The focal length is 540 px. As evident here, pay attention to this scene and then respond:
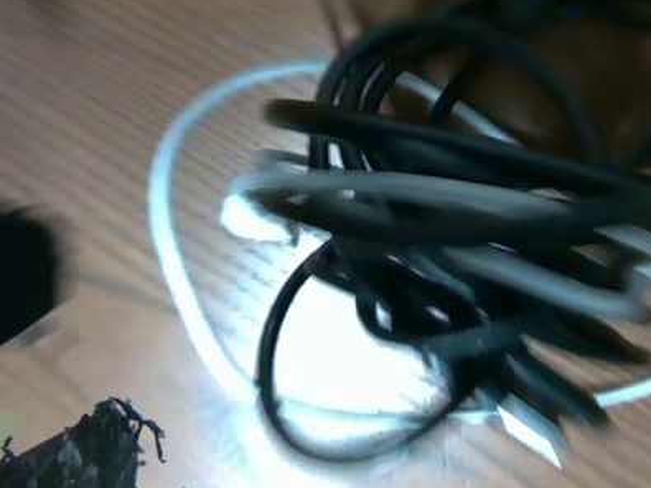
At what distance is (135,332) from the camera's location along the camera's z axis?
217 millimetres

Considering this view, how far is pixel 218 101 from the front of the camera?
0.17m

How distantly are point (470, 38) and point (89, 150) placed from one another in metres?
0.13

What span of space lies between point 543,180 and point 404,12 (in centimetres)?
6.2

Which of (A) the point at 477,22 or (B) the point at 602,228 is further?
(A) the point at 477,22

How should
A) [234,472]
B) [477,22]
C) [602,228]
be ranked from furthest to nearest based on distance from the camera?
[234,472]
[477,22]
[602,228]

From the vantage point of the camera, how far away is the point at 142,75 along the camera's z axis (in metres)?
0.18

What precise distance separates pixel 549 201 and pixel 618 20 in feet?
0.18

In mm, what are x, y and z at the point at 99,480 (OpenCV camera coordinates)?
(-35, 38, 88)

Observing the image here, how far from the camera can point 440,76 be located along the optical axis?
0.480 ft

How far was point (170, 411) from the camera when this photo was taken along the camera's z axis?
8.85 inches

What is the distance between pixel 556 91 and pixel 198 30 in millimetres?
107

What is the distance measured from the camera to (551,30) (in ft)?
0.44

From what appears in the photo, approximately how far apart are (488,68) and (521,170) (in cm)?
3.6

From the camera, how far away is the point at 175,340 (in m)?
0.21

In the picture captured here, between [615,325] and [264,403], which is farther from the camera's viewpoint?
[264,403]

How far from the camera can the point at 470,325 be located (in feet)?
0.43

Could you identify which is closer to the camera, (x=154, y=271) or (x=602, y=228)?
(x=602, y=228)

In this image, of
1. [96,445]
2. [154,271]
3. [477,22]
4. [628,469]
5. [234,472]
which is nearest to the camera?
[96,445]

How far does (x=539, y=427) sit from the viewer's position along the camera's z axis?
168 millimetres

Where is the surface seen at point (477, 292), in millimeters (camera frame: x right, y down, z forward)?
(37, 12, 125)

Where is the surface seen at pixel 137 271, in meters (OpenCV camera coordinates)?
(-0.068, 0.010, 0.207)

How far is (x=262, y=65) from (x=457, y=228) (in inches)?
3.35
